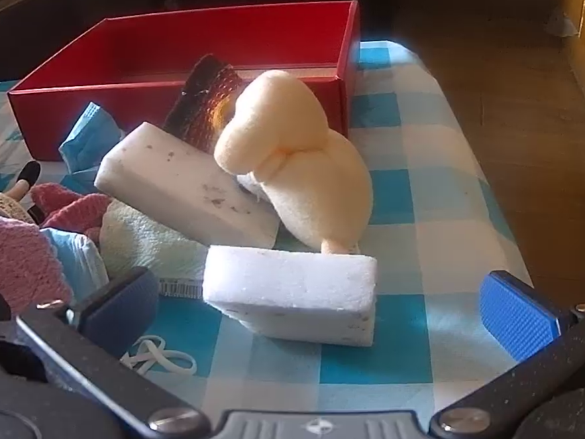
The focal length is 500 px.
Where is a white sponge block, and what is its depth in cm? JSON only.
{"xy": [295, 296], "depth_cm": 15.6}
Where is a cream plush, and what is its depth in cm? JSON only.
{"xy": [308, 162], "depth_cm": 24.3}
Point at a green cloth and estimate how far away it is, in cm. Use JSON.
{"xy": [143, 238], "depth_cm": 25.5}
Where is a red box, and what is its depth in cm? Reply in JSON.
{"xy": [50, 123], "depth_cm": 36.4}
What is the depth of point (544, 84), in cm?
103.0
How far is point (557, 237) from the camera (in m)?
0.65
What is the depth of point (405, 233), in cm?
29.9
